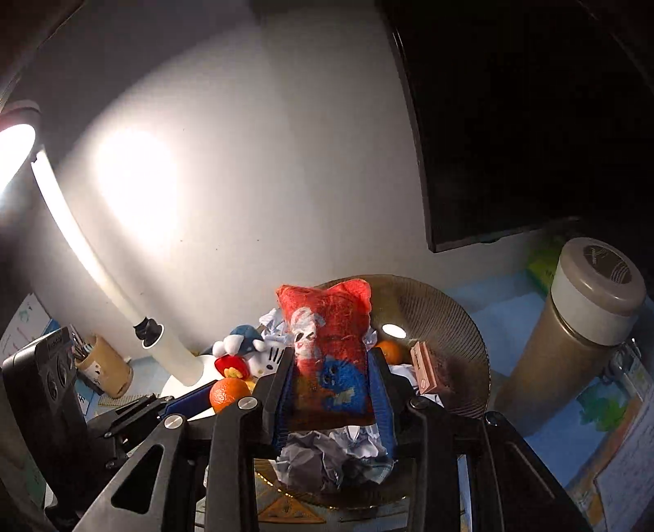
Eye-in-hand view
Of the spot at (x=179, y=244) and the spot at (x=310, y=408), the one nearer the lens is the spot at (x=310, y=408).
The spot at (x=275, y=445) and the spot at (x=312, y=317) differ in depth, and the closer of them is the spot at (x=275, y=445).
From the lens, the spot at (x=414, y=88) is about 10.7cm away.
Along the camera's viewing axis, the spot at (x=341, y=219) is 27.5cm out.
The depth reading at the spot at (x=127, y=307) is 24.4cm.
